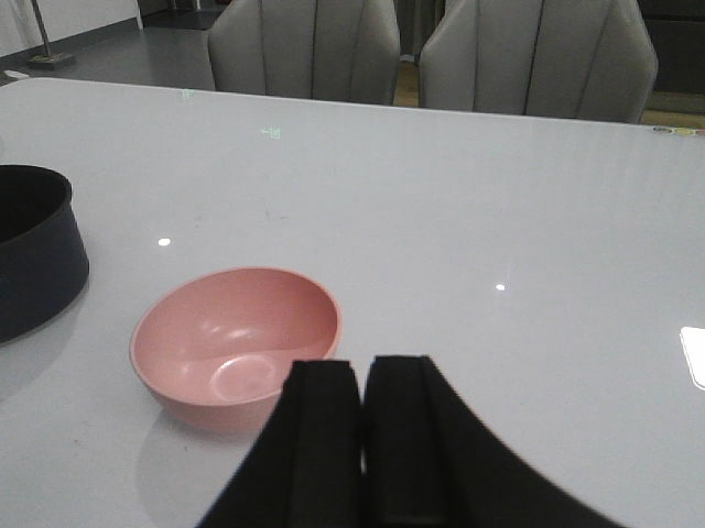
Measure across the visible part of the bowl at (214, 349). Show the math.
Real span ≈ 13.4 cm
Edges: (164, 407), (299, 274)
Span in the image = √((299 − 164)² + (407 − 274)²) = 190 px
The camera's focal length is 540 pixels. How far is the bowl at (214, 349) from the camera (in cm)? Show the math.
Depth = focal length × real span ÷ span in the image = 540 × 13.4 ÷ 190 = 38.1 cm
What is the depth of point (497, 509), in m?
0.069
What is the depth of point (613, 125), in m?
0.811
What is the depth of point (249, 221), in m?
0.589
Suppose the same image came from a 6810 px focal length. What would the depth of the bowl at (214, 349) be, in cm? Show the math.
Depth = focal length × real span ÷ span in the image = 6810 × 13.4 ÷ 190 = 480.3 cm
